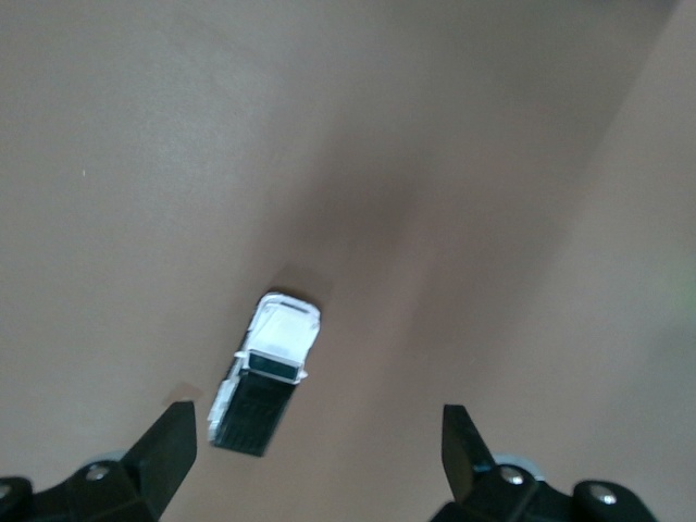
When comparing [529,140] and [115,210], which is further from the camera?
[529,140]

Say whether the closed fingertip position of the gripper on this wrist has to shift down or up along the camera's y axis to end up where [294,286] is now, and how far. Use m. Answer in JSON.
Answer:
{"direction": "up", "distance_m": 0.040}

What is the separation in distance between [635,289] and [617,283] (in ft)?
0.08

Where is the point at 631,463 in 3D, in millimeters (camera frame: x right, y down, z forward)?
(319, 229, 473)

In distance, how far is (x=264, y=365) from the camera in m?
0.31

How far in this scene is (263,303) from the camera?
12.68 inches

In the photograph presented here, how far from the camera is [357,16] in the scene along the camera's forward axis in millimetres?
293

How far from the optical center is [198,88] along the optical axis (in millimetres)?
289

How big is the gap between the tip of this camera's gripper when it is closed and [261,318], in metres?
0.16

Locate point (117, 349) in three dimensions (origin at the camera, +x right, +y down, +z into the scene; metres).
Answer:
(-0.186, 0.069, 0.334)

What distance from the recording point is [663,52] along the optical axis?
0.34 m

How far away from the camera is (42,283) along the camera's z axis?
1.013 ft

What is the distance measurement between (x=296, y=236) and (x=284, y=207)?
0.03 m

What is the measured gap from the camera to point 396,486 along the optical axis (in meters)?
0.42

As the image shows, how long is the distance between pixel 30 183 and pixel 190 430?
0.810ft

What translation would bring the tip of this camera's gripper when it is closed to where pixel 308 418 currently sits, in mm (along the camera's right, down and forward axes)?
(-28, 82, 219)

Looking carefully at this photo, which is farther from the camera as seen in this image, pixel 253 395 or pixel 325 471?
pixel 325 471

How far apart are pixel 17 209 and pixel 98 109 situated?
0.09 metres

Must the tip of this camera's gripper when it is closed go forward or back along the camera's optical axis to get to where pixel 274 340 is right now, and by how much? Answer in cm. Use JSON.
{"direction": "forward", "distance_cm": 15.4}

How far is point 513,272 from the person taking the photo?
374mm

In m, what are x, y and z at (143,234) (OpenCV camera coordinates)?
(-0.154, -0.021, 0.311)

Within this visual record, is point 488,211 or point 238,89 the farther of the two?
point 488,211

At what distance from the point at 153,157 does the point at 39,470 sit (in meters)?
0.28

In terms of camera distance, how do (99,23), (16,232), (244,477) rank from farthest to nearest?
(244,477), (16,232), (99,23)

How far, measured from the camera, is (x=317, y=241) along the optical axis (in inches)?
13.23

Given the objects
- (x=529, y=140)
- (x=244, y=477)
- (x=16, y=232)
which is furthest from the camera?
(x=244, y=477)

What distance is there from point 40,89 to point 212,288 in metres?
0.17
